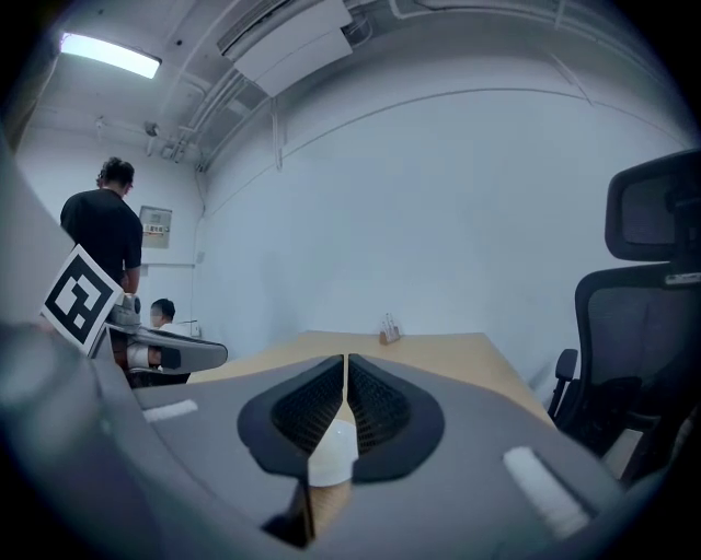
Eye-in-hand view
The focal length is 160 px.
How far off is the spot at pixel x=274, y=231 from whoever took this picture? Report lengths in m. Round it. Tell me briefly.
Looks like 1.22 m.
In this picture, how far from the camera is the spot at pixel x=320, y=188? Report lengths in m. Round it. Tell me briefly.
1.03 m, roughly.
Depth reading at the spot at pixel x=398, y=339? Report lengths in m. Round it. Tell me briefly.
It's 0.74 m away.
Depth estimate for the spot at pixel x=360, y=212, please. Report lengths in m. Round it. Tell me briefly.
That's 0.90 m.
